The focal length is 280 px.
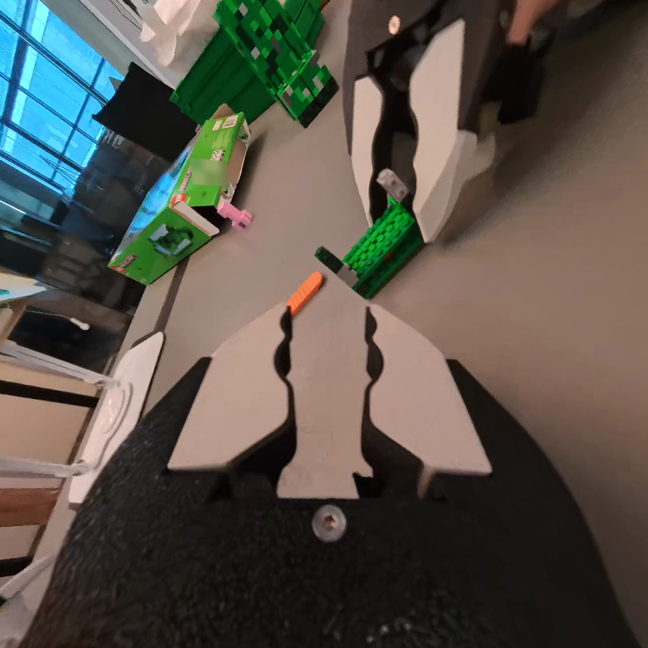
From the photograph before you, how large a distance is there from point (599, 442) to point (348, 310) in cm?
14.3

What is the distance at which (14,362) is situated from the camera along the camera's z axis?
2739 millimetres

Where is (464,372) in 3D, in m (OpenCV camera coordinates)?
(0.044, 0.015, 0.087)

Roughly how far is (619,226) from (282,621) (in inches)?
7.10

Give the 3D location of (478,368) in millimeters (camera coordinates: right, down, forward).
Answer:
(75, 21, 135)

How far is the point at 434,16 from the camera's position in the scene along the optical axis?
13.1 centimetres

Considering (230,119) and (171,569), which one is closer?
(171,569)

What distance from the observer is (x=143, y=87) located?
1.268 meters

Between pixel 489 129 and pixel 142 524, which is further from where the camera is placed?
pixel 489 129

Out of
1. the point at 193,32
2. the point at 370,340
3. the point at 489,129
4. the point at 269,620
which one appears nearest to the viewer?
the point at 269,620

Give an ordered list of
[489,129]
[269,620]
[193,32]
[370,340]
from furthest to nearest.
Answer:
[193,32], [489,129], [370,340], [269,620]

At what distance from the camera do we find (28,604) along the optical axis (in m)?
0.326

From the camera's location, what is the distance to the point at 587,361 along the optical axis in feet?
0.363

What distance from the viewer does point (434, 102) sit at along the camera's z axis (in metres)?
0.136

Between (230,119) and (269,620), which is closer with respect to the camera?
(269,620)

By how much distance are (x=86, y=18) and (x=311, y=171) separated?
4639 millimetres

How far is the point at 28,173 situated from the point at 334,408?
605.7 centimetres

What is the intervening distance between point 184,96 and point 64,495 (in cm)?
75.4

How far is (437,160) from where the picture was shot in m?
0.143

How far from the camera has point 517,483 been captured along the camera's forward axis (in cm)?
5.8

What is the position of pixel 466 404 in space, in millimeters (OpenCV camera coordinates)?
(39, 22, 77)

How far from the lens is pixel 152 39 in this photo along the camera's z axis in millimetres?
493

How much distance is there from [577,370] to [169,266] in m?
0.598
